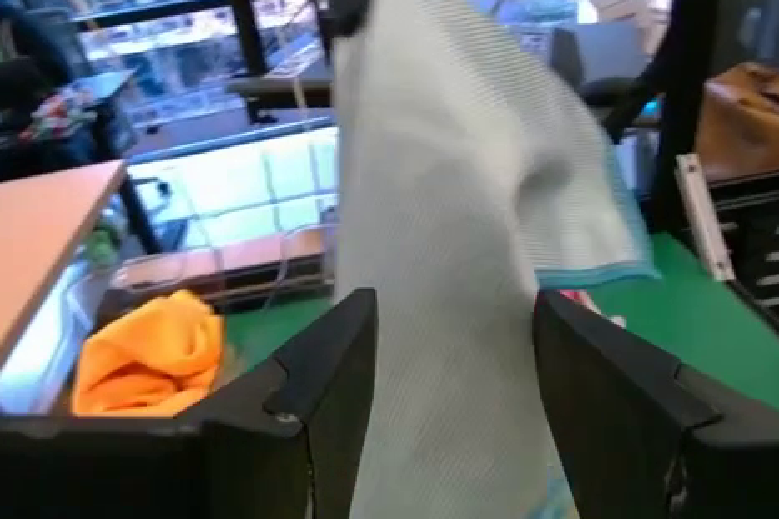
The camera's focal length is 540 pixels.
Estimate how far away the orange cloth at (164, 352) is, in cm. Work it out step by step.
Real size: about 12.1 cm
Edge pixels: (81, 351), (222, 354)
Size in pixels = sqrt((222 - 81)^2 + (354 - 351)^2) = 141 px
Depth = focal length * real size / size in pixels = 540 * 12.1 / 141 = 46.3 cm
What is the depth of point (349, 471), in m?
0.080
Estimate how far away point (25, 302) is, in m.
0.715
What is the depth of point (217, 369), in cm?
50.7
